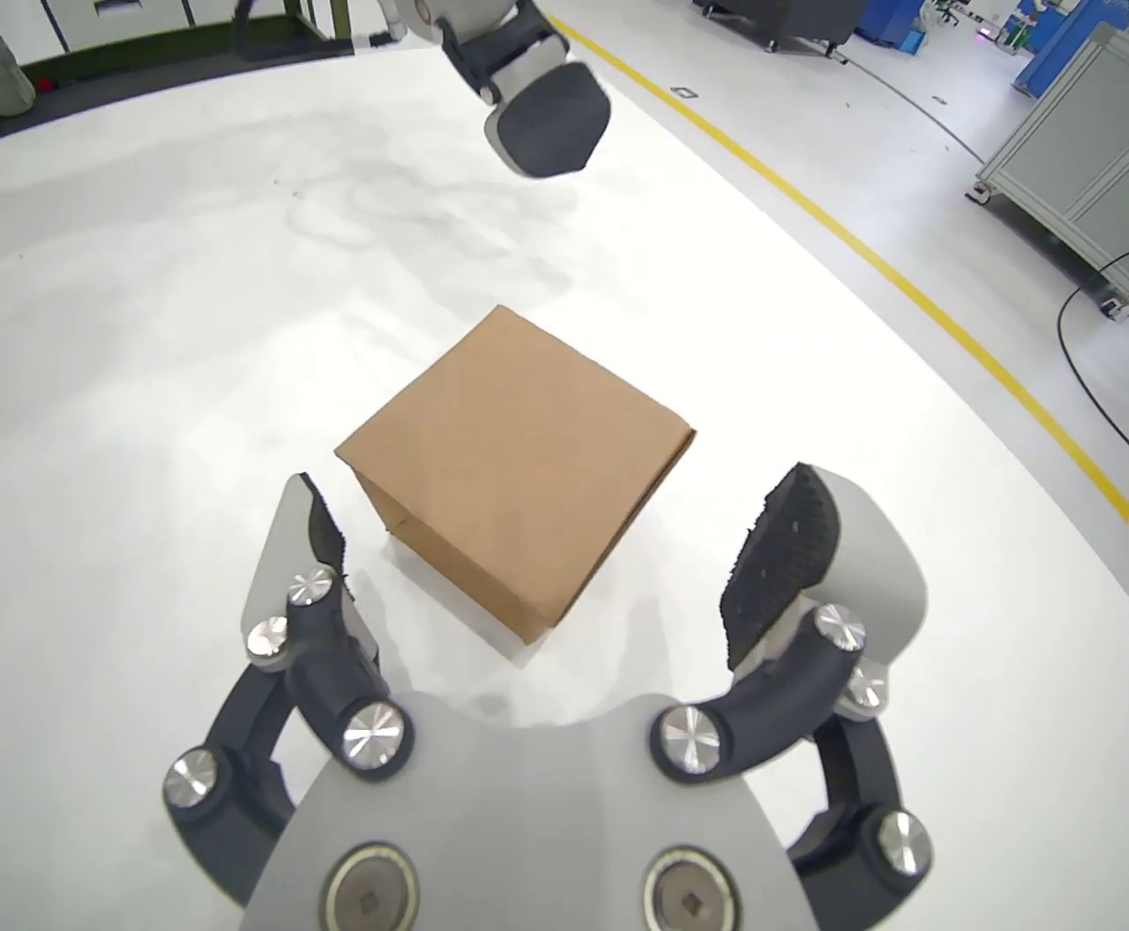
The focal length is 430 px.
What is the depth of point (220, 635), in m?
0.17
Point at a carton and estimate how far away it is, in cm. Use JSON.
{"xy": [519, 477], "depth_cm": 12.7}
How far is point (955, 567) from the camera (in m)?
0.21
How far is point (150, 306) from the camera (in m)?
0.24
